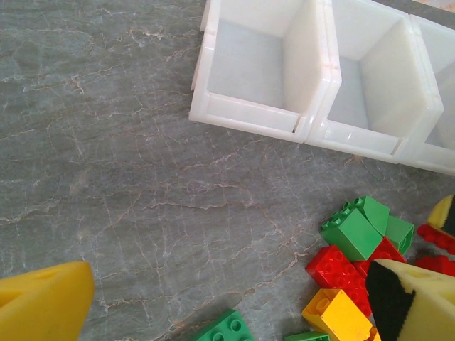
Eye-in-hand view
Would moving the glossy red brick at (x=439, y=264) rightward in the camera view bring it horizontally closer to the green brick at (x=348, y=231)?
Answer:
no
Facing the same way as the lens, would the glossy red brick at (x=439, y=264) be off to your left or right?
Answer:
right
